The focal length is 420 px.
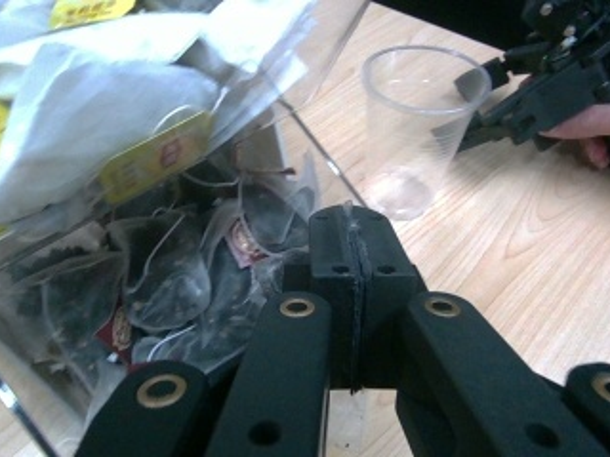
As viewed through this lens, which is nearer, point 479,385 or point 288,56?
point 479,385

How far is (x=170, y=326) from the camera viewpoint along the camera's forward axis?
5.84 inches

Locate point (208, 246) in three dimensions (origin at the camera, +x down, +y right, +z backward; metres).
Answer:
(0.007, -0.037, -0.159)

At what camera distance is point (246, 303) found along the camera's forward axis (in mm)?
144

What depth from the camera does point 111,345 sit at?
14.7 centimetres

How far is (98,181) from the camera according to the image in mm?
98

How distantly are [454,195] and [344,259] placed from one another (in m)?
0.24

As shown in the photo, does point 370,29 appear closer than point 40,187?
No

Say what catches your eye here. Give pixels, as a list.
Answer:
- empty clear plastic cup (414,115)

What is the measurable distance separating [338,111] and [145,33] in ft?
0.94

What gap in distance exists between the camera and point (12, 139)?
0.07m

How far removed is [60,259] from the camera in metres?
0.15

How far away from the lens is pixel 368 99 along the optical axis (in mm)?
227

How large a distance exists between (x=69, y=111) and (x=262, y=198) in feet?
0.32

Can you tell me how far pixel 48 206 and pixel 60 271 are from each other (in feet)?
0.19

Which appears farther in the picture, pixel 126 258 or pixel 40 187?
pixel 126 258

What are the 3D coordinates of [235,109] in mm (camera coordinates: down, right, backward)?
(-34, -20, -118)

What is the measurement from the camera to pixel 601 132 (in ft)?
0.88
